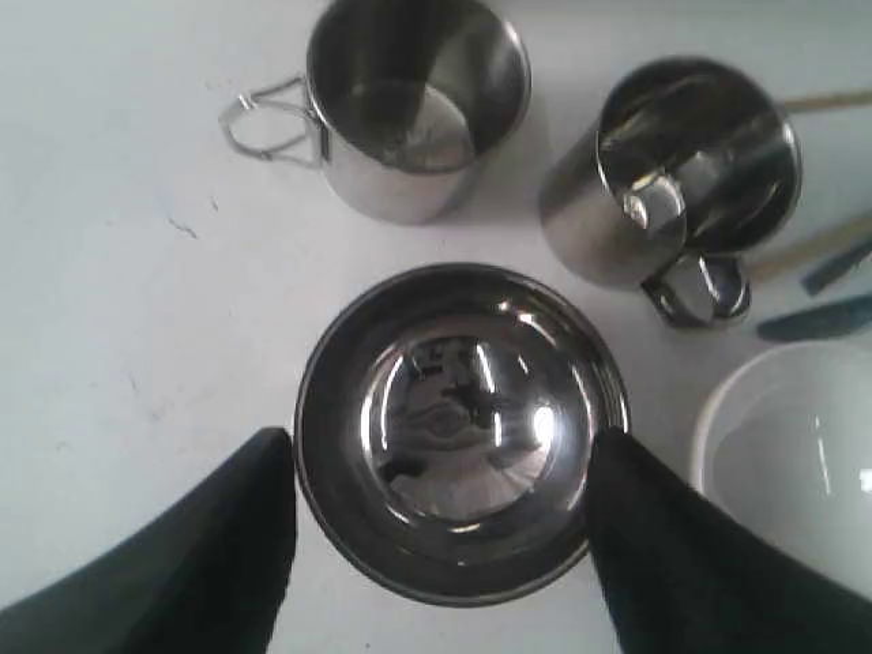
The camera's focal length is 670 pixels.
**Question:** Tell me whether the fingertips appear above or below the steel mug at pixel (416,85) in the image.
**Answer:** below

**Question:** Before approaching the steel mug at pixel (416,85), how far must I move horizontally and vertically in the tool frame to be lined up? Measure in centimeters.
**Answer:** 1.0 centimeters left; 5.3 centimeters up

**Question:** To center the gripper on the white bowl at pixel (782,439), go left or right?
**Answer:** right

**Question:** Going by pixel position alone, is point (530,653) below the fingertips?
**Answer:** yes

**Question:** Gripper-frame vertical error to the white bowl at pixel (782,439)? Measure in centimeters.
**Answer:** 10.1 centimeters down

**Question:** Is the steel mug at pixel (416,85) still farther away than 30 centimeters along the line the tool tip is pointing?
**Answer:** no

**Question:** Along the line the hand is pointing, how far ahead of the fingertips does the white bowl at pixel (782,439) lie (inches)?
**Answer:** roughly 6.8 inches

